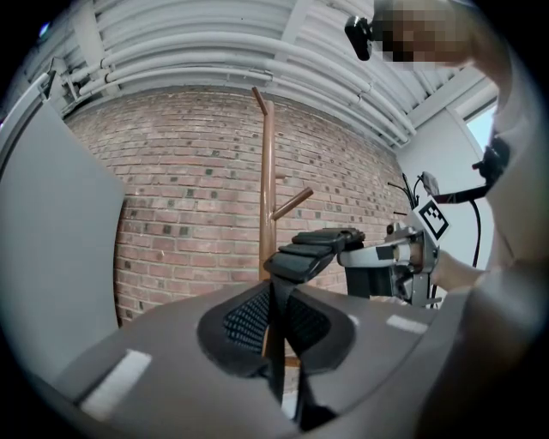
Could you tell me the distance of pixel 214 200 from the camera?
54.7 centimetres

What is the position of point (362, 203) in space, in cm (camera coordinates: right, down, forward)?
(64.5, -11.0, 82.6)

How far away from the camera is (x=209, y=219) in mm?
524

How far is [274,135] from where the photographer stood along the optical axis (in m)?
0.314

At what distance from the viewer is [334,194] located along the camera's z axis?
2.479ft

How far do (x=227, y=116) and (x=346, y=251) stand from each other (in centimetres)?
96.7

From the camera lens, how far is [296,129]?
0.815 metres

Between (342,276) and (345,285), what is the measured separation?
6.3 centimetres

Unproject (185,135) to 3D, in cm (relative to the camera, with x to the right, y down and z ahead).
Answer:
(-49.8, -47.6, 57.3)

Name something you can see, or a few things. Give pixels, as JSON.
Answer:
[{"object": "strap", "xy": [313, 244]}]

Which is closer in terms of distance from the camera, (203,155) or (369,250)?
(369,250)

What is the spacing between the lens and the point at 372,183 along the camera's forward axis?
939mm

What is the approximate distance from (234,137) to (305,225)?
63.3 cm

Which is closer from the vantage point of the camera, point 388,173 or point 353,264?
point 353,264

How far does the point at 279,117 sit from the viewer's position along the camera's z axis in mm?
804

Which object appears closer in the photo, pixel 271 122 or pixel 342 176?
pixel 271 122

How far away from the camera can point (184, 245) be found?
47.0 centimetres

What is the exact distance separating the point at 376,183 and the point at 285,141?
0.896 meters
